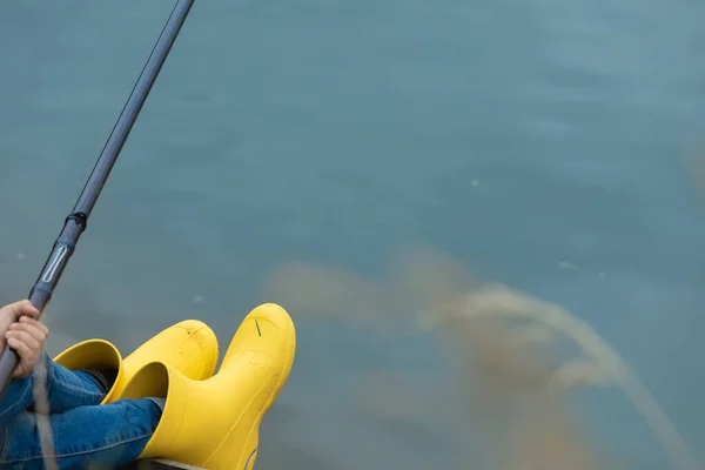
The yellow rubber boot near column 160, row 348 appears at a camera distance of 1.98 m.
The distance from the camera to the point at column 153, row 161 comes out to 2.46 m.
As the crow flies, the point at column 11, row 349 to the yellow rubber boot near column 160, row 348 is 0.55 m.
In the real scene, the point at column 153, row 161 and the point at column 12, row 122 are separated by 0.26 m, point to point.
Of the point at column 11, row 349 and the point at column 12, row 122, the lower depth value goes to the point at column 11, row 349.
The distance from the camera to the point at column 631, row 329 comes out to 2.12 m.
